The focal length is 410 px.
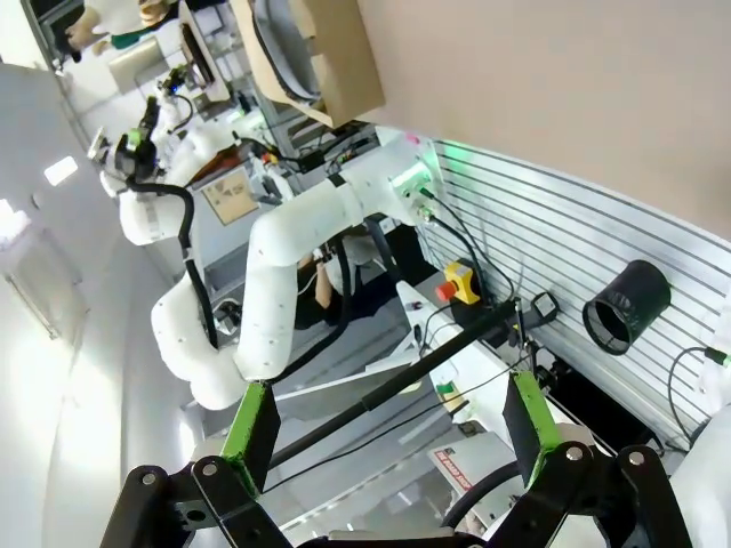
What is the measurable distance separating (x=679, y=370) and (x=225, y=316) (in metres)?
2.347

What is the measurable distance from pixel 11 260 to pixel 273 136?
6.468 ft

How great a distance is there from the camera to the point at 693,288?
1.264 feet

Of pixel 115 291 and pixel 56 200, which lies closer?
pixel 56 200

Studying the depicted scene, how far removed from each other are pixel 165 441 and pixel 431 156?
331.3 cm

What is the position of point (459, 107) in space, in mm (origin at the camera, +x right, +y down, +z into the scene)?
(102, -188, 413)

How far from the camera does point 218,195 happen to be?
327.3 centimetres

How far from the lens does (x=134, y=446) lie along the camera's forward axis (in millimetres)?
2543

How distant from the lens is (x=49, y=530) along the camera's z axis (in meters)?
1.295

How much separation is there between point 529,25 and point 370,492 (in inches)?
144.79

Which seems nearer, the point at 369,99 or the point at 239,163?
the point at 369,99

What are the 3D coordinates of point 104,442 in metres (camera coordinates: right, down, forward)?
(-1.710, 1.050, 2.214)

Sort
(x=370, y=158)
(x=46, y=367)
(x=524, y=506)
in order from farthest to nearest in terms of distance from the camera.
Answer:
(x=46, y=367) → (x=370, y=158) → (x=524, y=506)

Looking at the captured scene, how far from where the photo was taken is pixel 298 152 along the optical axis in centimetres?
238.4

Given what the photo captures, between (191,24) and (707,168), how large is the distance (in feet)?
7.268

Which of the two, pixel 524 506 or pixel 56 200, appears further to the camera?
pixel 56 200

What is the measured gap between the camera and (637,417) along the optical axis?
0.593m

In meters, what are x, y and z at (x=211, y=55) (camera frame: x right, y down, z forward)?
(-0.804, -1.193, 1.857)

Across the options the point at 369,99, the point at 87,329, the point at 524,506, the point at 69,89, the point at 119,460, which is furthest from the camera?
the point at 69,89

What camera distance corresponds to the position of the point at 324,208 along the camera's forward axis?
806 mm

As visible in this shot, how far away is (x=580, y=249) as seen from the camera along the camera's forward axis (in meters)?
0.563

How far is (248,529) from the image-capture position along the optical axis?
7.4 cm

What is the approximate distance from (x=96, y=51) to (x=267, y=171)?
3.262 m
